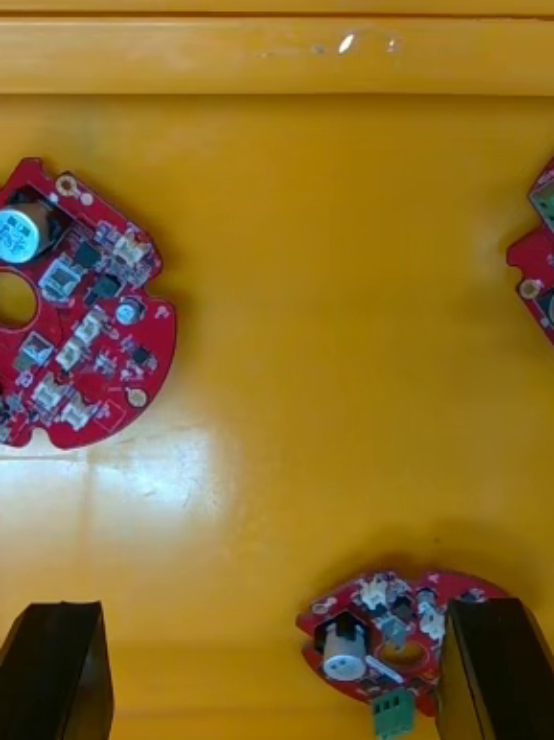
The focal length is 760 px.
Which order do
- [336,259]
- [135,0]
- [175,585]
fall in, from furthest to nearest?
1. [175,585]
2. [336,259]
3. [135,0]

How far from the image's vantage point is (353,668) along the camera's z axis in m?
0.304

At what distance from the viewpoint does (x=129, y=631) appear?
318mm

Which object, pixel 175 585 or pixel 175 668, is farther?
pixel 175 668

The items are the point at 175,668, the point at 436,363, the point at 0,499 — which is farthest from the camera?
the point at 175,668

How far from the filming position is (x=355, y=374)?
0.844 ft

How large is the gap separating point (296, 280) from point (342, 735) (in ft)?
0.692

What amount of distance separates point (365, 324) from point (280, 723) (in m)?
0.193

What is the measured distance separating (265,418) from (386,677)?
135 millimetres

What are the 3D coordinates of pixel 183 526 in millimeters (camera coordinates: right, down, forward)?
(-35, 57, 290)

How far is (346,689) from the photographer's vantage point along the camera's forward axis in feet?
1.093

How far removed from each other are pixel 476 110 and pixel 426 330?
7.3 cm

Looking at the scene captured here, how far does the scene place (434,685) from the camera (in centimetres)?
32.6

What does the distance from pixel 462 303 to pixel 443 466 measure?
65 mm

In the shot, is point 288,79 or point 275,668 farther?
point 275,668

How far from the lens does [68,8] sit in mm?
140

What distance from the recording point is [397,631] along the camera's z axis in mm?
302

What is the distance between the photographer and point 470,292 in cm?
24.3

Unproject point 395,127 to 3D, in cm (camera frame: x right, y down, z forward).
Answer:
(3.5, -7.1, 21.5)

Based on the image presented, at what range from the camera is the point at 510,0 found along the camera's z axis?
14.0 cm

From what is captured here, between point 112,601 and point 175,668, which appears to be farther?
point 175,668

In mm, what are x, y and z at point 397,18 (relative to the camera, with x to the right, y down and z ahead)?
(24, -70, 142)

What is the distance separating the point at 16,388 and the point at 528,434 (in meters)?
0.175
